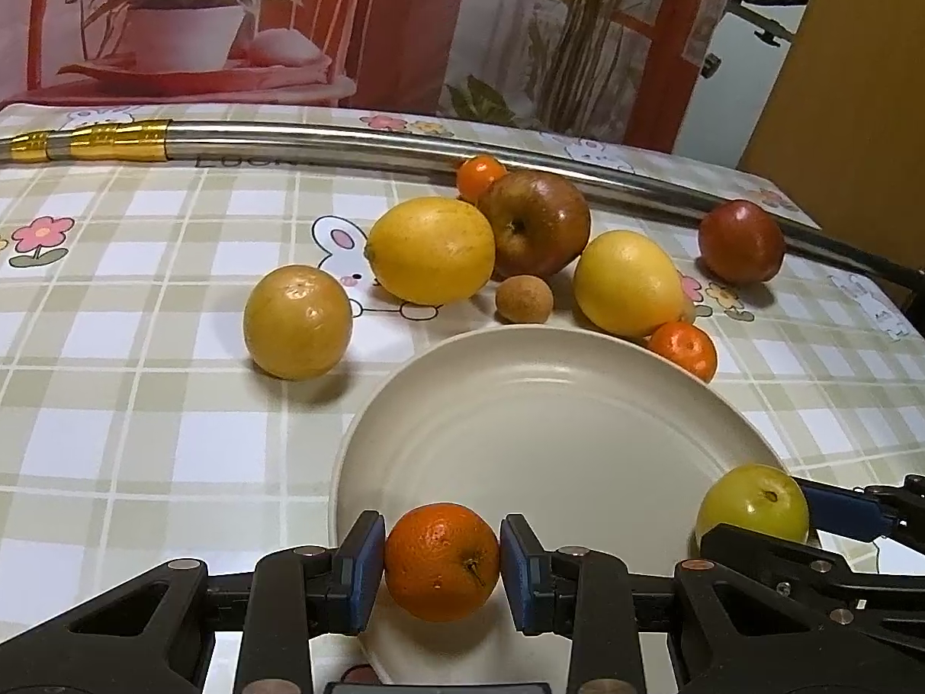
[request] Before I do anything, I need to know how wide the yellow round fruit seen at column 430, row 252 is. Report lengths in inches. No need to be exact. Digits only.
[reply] 2
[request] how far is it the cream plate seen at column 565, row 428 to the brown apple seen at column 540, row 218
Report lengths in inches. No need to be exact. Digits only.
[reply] 4
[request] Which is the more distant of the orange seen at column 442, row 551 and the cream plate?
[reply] cream plate
